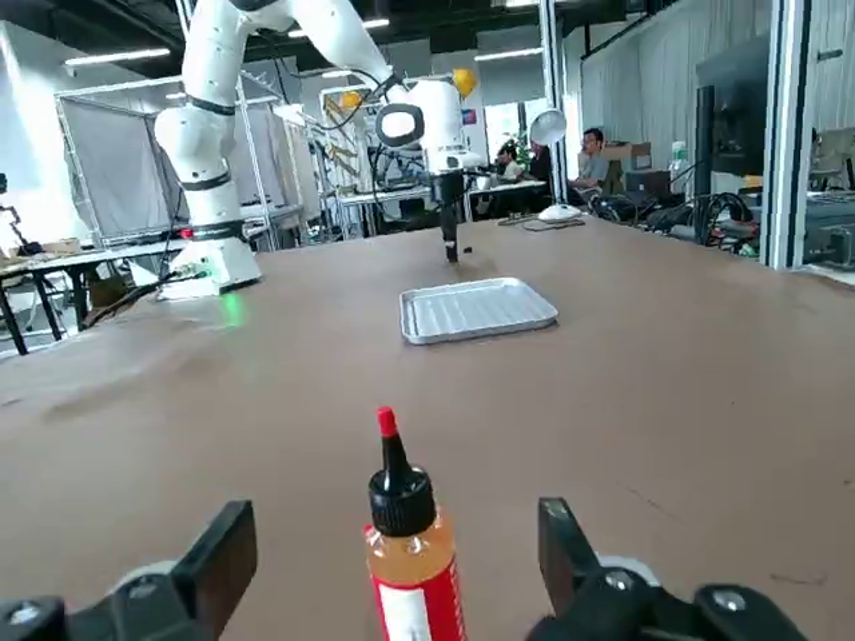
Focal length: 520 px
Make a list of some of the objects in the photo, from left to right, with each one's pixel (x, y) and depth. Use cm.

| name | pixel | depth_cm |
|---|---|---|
| clear plastic bottle | [410, 549] | 17.9 |
| silver metal tray | [460, 311] | 74.8 |
| white desk lamp | [549, 127] | 153.2 |
| black monitor | [738, 76] | 126.9 |

